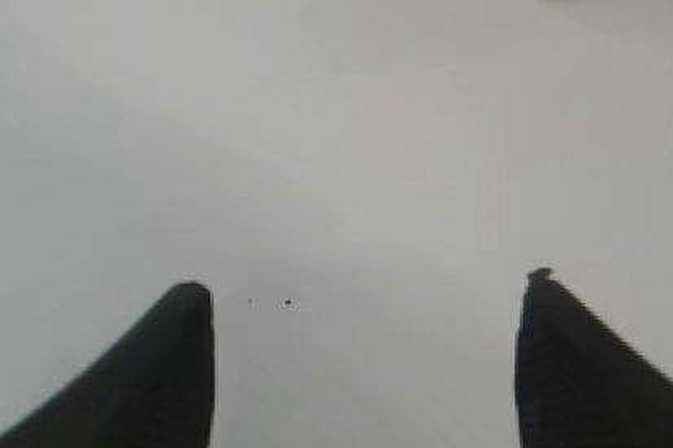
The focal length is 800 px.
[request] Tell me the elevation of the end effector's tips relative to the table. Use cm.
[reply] 14.9
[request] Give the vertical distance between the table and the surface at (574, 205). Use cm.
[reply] 0.0
